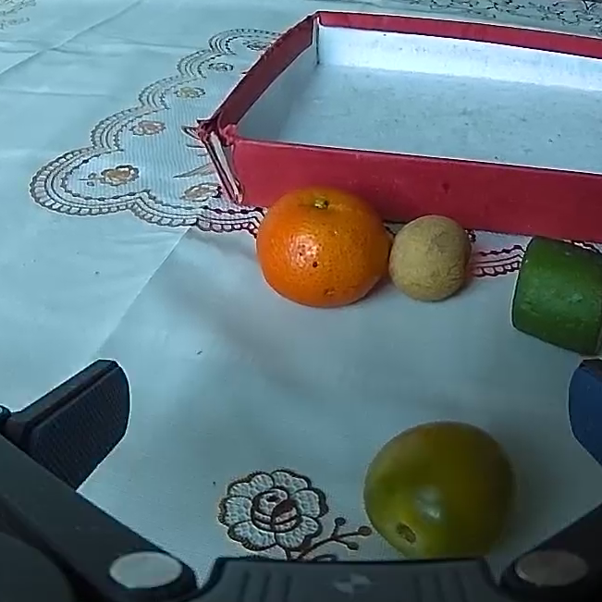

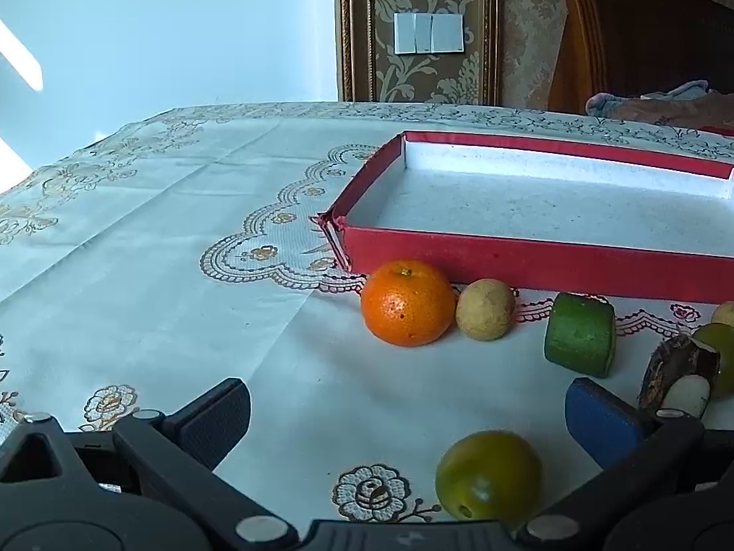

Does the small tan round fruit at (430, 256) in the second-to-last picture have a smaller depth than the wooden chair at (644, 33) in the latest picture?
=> yes
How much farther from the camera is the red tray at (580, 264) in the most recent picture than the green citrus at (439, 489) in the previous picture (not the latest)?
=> 11.5 cm
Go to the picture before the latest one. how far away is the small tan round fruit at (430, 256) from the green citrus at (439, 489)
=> around 9.9 cm
